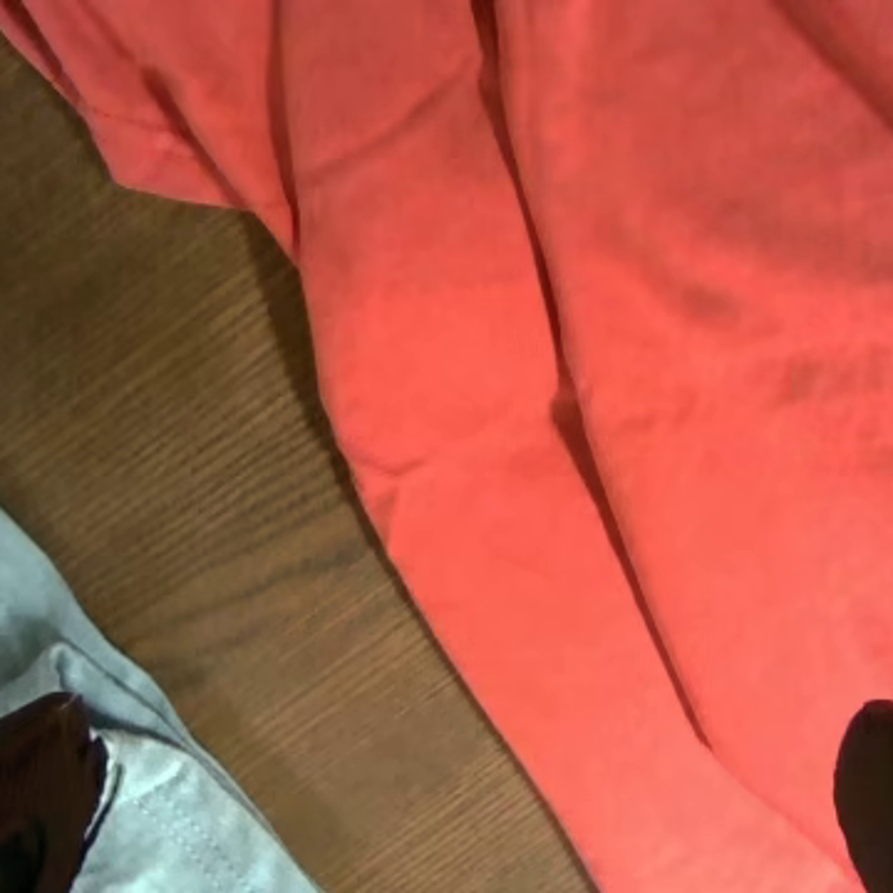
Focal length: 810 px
**Question:** Should someone behind the camera, looking the same way, grab the red garment at pixel column 861, row 231 with their right or left hand if they want to reach across their body?
**Answer:** left

**Question:** Is the part of the red garment at pixel column 861, row 231 lost if only the right half of the frame is kept?
**Answer:** no

